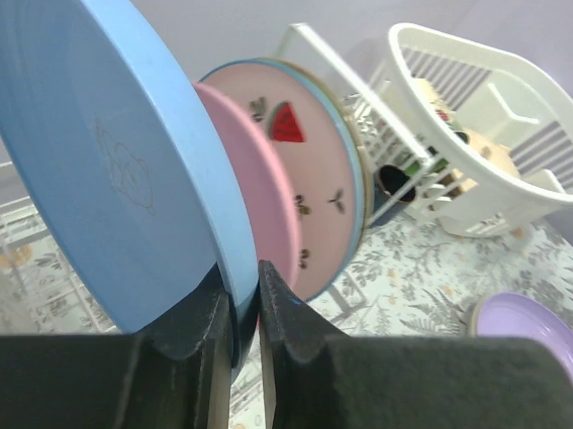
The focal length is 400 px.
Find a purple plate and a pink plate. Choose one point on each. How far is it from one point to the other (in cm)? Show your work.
Purple plate: pixel (510, 315), depth ≈ 56.7 cm
Pink plate: pixel (265, 185), depth ≈ 23.5 cm
Gap across the image ≈ 40.2 cm
Depth gap = 56.7 − 23.5 = 33.2 cm
Straight-line distance = √(gap across the image² + depth gap²) = √(40.2² + 33.2²) = 52.1 cm
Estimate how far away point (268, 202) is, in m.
0.237
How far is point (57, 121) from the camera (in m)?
0.189
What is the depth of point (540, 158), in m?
0.732
